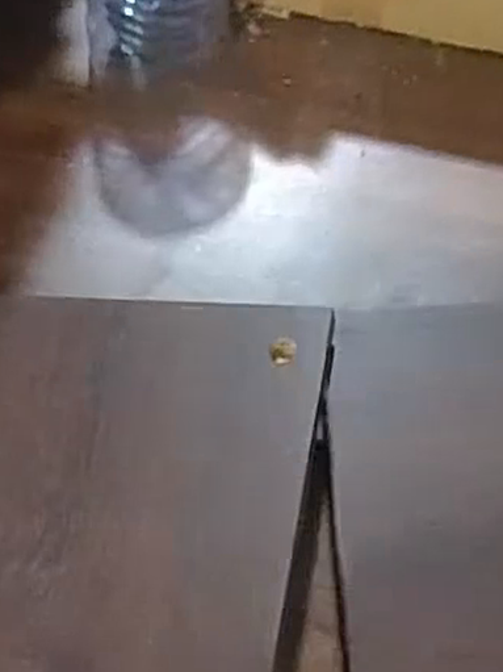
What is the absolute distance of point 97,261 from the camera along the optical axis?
0.59 m

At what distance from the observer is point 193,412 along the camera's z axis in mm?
480

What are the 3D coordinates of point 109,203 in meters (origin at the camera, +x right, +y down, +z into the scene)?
(-0.097, -0.089, 0.612)

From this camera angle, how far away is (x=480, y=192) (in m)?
0.61

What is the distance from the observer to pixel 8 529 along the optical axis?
0.46m

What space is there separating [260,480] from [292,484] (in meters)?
0.02

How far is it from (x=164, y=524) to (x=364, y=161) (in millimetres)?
304

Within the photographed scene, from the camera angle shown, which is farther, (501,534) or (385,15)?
(385,15)

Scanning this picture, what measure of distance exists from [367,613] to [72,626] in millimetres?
157

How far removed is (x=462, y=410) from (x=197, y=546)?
0.17m

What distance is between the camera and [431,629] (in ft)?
1.56

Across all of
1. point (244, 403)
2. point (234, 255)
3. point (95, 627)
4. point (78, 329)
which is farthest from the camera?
point (234, 255)

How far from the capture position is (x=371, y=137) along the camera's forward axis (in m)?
0.64

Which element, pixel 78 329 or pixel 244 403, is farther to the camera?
pixel 78 329

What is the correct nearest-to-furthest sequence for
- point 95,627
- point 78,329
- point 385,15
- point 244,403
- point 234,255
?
point 95,627 < point 244,403 < point 78,329 < point 234,255 < point 385,15

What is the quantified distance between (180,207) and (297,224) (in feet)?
0.26

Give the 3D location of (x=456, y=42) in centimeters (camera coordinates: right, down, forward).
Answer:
(14.0, -20.2, 66.0)

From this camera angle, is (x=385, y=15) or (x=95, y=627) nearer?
(x=95, y=627)

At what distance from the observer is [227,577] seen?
42.9 centimetres

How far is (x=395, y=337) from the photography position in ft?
1.72

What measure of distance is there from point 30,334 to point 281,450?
0.18 meters

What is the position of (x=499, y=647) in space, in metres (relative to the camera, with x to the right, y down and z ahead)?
(0.124, 0.158, 0.465)

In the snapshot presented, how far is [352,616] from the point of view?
484mm
